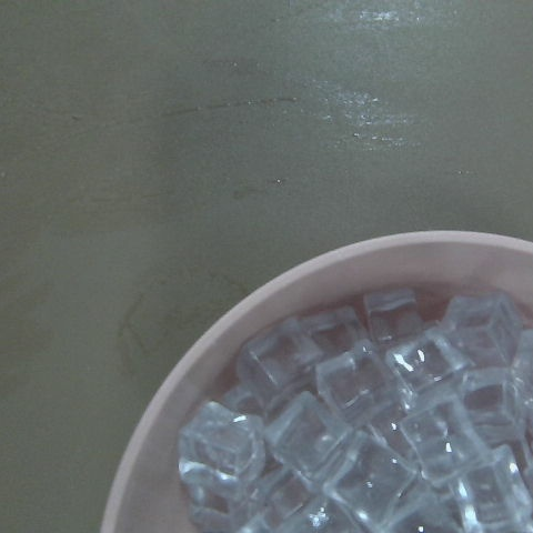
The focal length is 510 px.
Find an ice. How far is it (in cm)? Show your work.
Pixel: (221, 444)
Edges: (180, 436), (263, 464)
Apparent span = sqrt((263 - 180)^2 + (464 - 436)^2) = 88 px
True span: about 3.0 cm
Distance = focal length * true span / apparent span = 510 * 3.0 / 88 = 17.4 cm
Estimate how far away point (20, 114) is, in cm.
25.3
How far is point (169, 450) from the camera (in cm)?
17.0
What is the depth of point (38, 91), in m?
0.255
